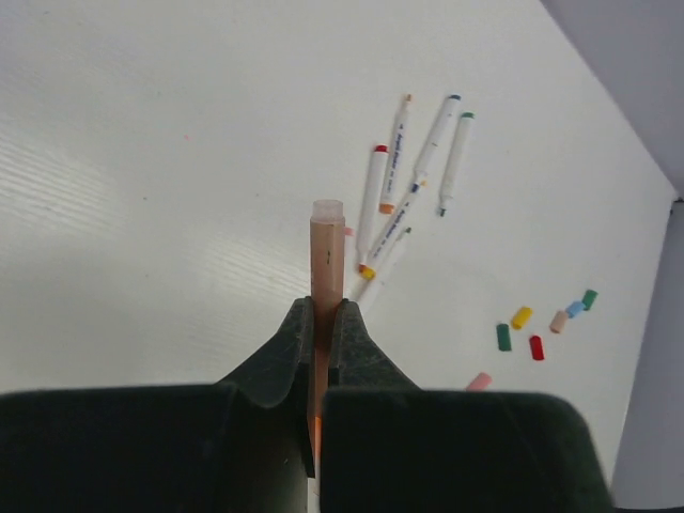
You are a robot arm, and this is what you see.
(1) Check which of the surface at (423,183) and the surface at (84,32) is farther from the camera.
[a] the surface at (84,32)
[b] the surface at (423,183)
Solution: b
(2) Check which of the surface at (603,104) and the surface at (50,19) is farther from the camera.
[a] the surface at (50,19)
[b] the surface at (603,104)
Solution: b
(3) Check which of the surface at (106,124) and the surface at (621,86) is farther from the camera.
[a] the surface at (621,86)
[b] the surface at (106,124)
Solution: a
(4) I want to know how far the surface at (315,135) is from the camera.
[a] 25.4 inches
[b] 13.1 inches
Solution: b
(5) Quick check: how far is the surface at (50,19) from the surface at (603,104)?
[a] 25.2 inches
[b] 11.6 inches
Solution: a
(6) Checking: how far is the surface at (315,135) from the surface at (106,124)?
[a] 3.3 inches
[b] 1.1 inches
[c] 1.9 inches
[d] 5.8 inches
Solution: d
